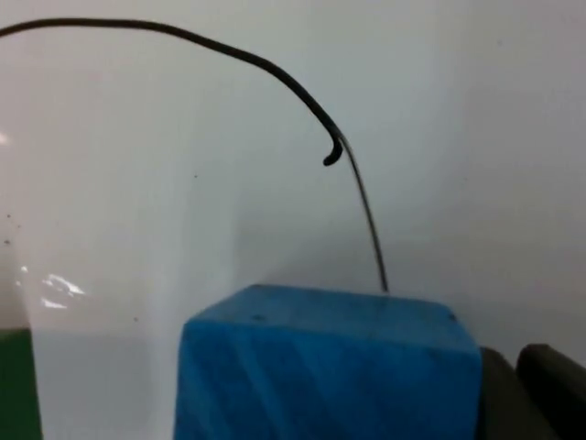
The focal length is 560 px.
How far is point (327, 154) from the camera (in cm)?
14.6
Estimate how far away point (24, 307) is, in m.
0.17
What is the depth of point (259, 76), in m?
0.15
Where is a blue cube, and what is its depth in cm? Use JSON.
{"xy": [330, 367], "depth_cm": 9.4}
